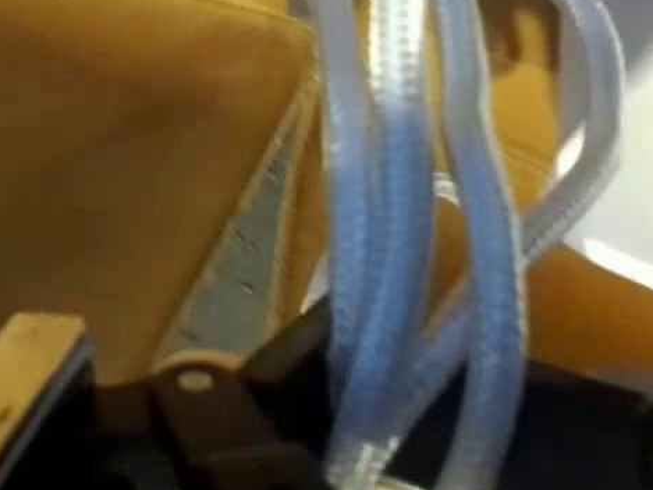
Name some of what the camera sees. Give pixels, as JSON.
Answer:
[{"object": "white cord", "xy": [403, 144]}]

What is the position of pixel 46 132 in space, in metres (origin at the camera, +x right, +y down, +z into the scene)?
(-0.102, -0.041, 0.363)

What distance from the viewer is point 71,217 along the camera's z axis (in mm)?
339

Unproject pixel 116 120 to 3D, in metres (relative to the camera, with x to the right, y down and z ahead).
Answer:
(-0.079, -0.047, 0.376)

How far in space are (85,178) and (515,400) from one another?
24.6cm

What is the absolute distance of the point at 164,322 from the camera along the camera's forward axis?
325 millimetres

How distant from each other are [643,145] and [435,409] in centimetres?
28.8

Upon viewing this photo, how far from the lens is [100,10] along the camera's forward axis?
41.2cm

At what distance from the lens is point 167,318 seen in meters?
0.33

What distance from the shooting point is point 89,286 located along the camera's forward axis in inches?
12.68

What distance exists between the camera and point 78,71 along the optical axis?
38.8cm

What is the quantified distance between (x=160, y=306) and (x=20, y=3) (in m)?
0.16

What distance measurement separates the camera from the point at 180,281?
0.34 metres

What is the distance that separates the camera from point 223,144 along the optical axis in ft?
1.25
